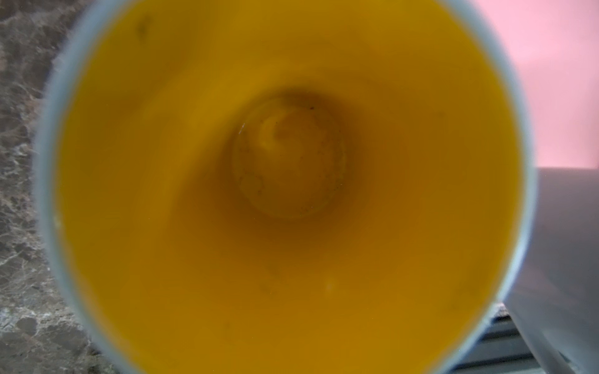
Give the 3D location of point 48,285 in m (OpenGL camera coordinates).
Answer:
(-0.197, -0.073, -0.166)

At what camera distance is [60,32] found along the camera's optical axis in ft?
0.421

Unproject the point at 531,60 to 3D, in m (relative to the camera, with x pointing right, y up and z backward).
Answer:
(0.157, 0.079, -0.140)

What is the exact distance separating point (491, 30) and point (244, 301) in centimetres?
18.9

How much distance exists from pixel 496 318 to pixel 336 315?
0.745ft

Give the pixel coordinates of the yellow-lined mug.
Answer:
(292, 194)

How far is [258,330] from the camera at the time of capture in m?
0.061

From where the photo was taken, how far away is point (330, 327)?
0.062m

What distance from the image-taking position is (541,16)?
134 millimetres

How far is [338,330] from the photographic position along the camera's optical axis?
0.200 feet

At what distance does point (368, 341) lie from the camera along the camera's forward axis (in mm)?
56

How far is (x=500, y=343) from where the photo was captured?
0.198m

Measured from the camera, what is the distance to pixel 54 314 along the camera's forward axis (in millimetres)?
172

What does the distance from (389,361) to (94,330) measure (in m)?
0.067

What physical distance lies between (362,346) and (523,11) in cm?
20.6
